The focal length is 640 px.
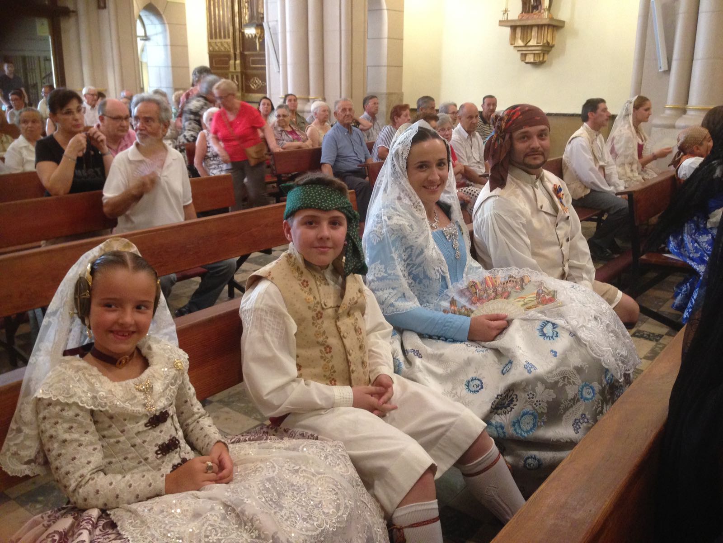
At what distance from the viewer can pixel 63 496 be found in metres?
2.49

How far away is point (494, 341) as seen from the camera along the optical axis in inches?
94.3

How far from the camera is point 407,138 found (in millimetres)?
2592

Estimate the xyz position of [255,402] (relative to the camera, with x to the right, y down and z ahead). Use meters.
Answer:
(-0.31, 0.39, 1.91)

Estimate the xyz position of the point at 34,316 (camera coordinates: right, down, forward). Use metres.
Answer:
(-1.87, 0.26, 3.69)

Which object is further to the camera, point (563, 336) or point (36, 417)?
point (563, 336)

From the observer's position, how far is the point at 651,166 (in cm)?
775

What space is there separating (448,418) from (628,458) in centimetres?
77

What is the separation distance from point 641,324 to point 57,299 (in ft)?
12.8

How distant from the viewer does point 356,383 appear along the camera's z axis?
2.06 metres

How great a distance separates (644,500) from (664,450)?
12 cm

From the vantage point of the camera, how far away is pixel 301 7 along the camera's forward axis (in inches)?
381

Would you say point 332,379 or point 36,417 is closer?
point 36,417

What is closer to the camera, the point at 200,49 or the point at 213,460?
the point at 213,460

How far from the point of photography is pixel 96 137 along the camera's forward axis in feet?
12.7

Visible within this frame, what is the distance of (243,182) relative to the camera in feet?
20.9

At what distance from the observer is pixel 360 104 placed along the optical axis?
10.4m

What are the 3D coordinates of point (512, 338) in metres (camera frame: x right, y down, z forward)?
(0.56, 0.25, 2.37)

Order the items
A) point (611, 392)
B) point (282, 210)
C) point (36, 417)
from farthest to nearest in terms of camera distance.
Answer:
point (282, 210), point (611, 392), point (36, 417)

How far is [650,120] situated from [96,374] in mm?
8027

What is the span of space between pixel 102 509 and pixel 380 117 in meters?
9.75

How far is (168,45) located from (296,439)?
13.8 meters

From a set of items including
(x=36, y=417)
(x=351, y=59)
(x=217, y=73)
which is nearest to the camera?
(x=36, y=417)
